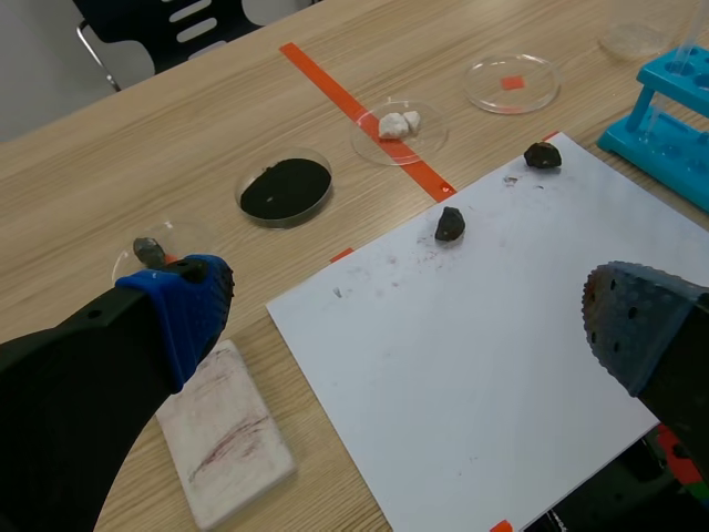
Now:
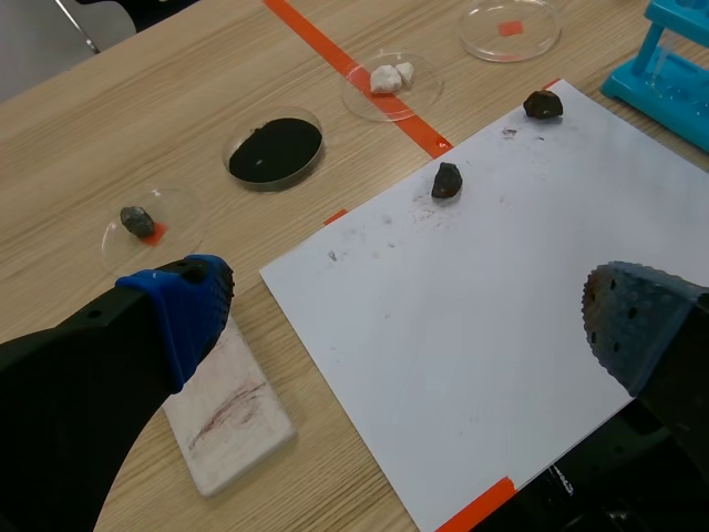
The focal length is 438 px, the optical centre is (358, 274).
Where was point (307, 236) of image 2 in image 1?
[313, 273]
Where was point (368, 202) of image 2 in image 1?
[373, 241]
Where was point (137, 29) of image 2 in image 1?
[157, 70]
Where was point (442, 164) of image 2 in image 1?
[446, 208]
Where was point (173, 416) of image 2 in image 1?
[174, 446]
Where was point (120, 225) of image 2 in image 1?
[132, 254]
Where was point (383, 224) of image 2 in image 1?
[388, 263]
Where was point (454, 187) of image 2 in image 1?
[457, 231]
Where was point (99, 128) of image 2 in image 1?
[116, 160]
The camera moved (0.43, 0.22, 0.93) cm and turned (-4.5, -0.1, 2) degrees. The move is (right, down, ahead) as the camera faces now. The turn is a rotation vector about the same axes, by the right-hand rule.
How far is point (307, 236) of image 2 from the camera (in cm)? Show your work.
In image 1: (313, 273)
Lens distortion: small
With the camera's turn undone = (313, 273) rotated by (4.5, 0.1, -2) degrees = (313, 240)
Parallax in x = 313 - 307 = 6 px, too small to triangulate
Depth: about 32.8 cm
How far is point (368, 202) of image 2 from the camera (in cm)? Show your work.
In image 1: (373, 241)
Lens distortion: small
With the camera's turn undone = (373, 241) rotated by (4.5, 0.1, -2) degrees = (372, 206)
Parallax in x = 372 - 368 = 4 px, too small to triangulate
Depth: about 33.5 cm
